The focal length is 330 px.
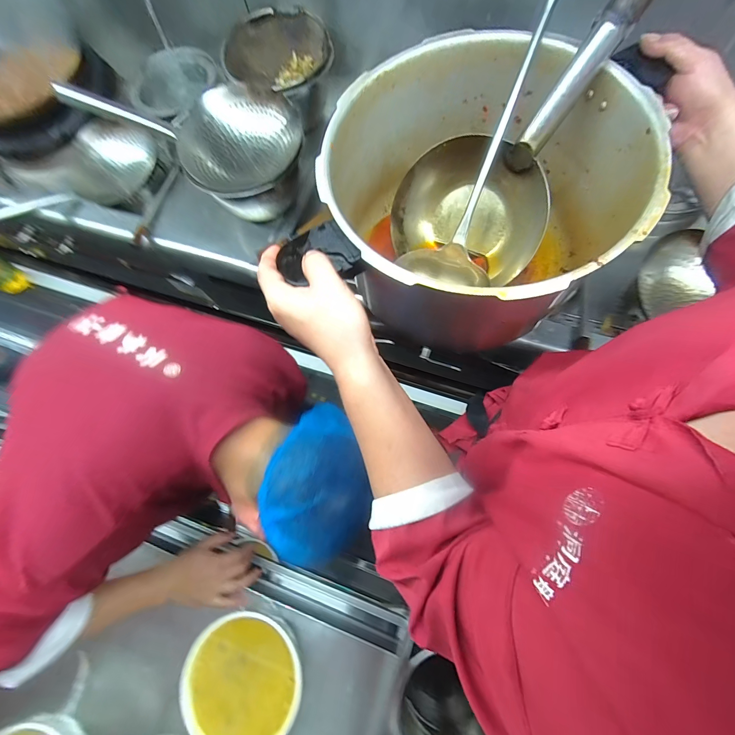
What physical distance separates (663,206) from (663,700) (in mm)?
350

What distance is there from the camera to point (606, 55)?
34.2 centimetres

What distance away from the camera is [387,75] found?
1.281 feet

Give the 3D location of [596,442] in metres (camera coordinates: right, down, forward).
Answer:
(0.151, 0.049, 0.216)

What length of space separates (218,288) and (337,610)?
99.5 centimetres

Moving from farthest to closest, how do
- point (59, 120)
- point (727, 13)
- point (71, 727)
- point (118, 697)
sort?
point (59, 120) → point (727, 13) → point (118, 697) → point (71, 727)

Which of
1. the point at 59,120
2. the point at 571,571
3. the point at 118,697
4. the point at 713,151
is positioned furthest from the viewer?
the point at 59,120

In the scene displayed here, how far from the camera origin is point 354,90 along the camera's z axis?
1.218 ft

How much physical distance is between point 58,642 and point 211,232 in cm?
92.6

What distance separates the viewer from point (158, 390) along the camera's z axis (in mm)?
442

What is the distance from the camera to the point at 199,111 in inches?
32.38

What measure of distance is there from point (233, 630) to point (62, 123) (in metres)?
1.591

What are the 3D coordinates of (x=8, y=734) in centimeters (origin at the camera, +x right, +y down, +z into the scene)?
(-54.1, 55.3, 49.2)

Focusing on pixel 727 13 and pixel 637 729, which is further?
pixel 727 13

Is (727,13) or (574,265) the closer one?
(574,265)

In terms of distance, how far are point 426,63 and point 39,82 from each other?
155.1 centimetres

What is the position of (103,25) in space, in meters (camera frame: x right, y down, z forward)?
(-1.098, -1.419, 1.358)

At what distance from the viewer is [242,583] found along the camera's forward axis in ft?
1.975

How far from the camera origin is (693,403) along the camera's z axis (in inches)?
7.26

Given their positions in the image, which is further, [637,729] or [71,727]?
[71,727]

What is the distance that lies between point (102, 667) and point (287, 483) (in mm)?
570

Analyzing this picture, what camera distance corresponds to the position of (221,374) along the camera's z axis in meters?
0.496

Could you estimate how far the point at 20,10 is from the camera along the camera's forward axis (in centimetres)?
104.3
